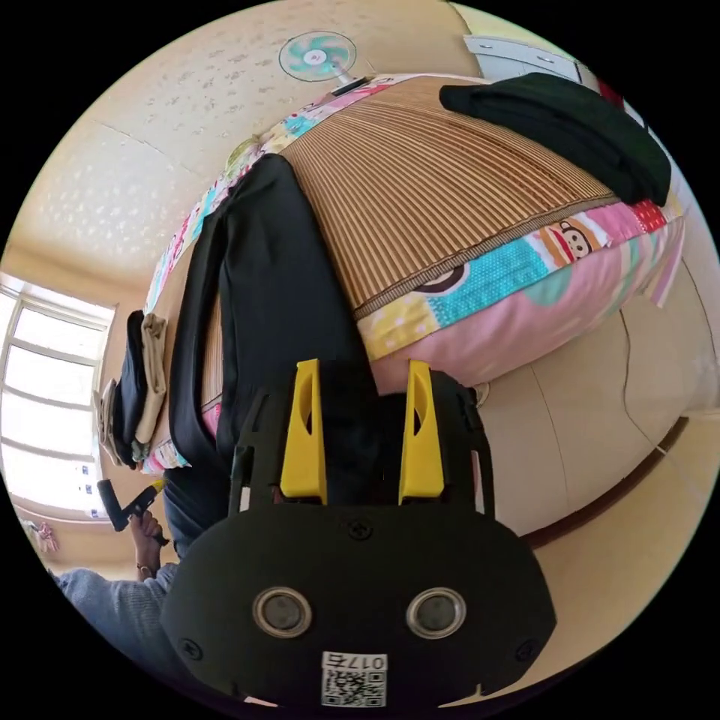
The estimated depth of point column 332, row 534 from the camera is 4cm.
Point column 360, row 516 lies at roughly 5cm from the camera.
